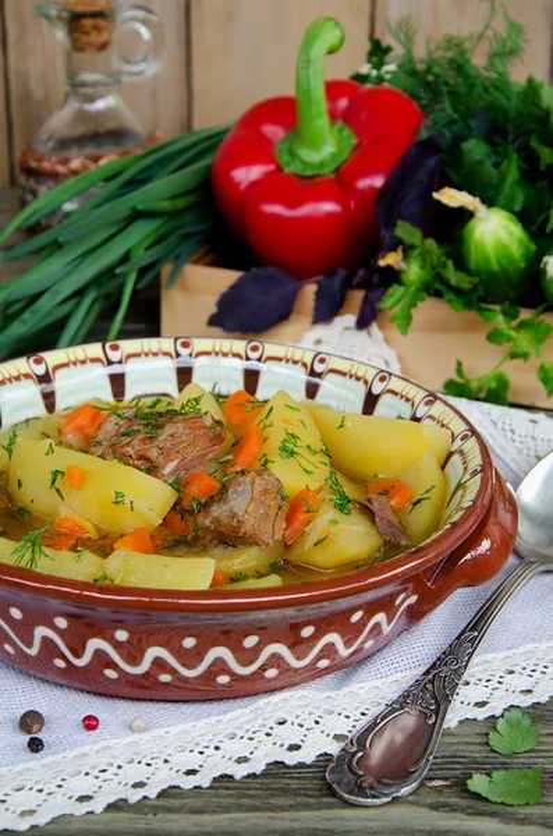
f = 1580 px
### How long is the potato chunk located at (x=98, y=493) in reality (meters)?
0.052 m

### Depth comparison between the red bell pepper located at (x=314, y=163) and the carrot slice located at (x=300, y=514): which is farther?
the red bell pepper

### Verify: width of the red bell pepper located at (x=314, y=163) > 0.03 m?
yes

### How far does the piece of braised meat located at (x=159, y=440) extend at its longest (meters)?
0.042 m

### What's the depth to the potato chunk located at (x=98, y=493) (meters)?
0.497 m

